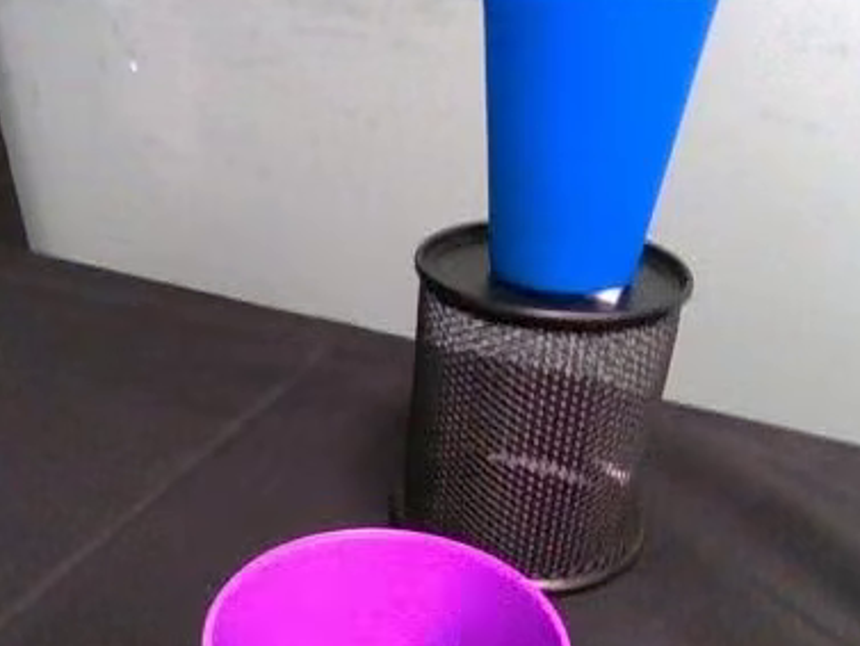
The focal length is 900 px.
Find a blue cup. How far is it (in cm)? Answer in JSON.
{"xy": [591, 60], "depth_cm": 22.7}
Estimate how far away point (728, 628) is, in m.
0.273
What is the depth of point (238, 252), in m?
0.838
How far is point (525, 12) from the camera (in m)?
0.234
